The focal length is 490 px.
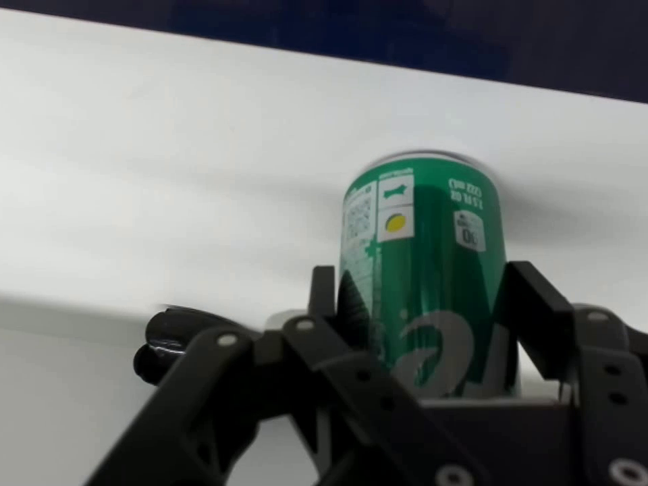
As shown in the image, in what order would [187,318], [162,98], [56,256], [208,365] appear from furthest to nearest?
1. [187,318]
2. [56,256]
3. [162,98]
4. [208,365]

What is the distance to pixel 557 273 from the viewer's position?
22.6 centimetres

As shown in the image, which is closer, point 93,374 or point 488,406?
point 488,406

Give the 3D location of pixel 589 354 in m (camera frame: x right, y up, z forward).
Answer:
(0.054, -0.022, 0.099)

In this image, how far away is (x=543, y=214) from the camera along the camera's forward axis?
0.192 metres

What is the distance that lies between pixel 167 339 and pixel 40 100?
17.4cm

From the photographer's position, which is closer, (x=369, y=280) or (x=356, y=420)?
(x=356, y=420)

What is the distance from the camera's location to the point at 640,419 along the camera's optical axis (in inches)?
3.15

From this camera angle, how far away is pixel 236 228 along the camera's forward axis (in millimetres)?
233

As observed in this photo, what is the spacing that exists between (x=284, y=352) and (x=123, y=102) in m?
0.111

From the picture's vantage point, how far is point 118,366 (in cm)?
40.3

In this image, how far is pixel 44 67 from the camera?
163 millimetres

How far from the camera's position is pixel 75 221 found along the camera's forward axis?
0.248 metres

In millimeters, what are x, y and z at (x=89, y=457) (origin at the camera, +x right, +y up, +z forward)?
(-178, -163, 379)

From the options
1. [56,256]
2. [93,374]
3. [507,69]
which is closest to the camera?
[507,69]

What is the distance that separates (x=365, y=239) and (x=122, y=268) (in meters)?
0.186

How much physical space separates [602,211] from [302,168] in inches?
4.52

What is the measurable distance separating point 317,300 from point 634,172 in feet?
0.384

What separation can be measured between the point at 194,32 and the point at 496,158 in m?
0.106

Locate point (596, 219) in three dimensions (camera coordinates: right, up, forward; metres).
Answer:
(0.106, 0.009, 0.189)

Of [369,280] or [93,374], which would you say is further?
[93,374]

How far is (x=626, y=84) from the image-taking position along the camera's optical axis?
0.140 meters

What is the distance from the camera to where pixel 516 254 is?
21.7 centimetres
